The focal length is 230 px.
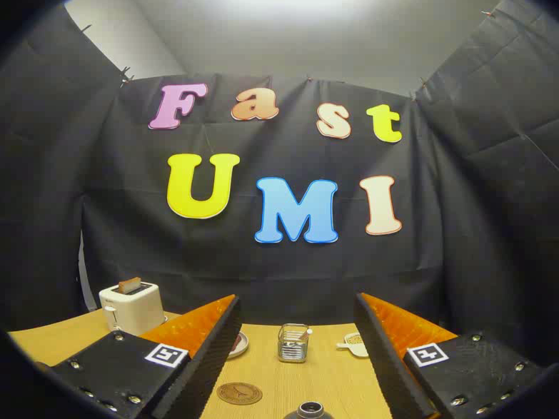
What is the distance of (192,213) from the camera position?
2.859 feet

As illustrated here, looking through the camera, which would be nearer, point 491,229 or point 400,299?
point 491,229

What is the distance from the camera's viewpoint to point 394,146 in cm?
88.5

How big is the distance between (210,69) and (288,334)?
2.647 meters

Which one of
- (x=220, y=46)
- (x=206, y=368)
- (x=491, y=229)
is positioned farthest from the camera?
(x=220, y=46)

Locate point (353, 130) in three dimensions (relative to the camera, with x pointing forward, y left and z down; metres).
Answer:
(0.908, -0.311, -0.389)

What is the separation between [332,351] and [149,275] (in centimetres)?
76.6

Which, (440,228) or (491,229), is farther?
(440,228)

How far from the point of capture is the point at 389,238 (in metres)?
0.806

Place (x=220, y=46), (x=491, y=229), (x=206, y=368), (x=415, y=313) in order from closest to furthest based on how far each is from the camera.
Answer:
(x=206, y=368)
(x=491, y=229)
(x=415, y=313)
(x=220, y=46)

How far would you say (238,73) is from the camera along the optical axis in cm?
100.3

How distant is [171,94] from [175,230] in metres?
0.832

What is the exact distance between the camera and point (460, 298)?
58.7cm

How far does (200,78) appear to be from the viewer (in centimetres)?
101.4

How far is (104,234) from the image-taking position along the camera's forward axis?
0.880 metres

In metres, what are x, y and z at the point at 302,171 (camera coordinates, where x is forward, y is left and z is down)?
(0.881, -0.086, -0.166)

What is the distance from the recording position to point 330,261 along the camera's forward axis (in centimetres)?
80.8

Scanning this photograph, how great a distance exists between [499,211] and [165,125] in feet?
4.673

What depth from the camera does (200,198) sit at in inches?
34.75

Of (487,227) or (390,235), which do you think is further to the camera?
(390,235)

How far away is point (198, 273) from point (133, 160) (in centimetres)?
66.7

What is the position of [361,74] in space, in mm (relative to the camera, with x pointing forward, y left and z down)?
(1703, -718, -1423)

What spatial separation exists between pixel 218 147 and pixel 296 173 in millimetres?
351
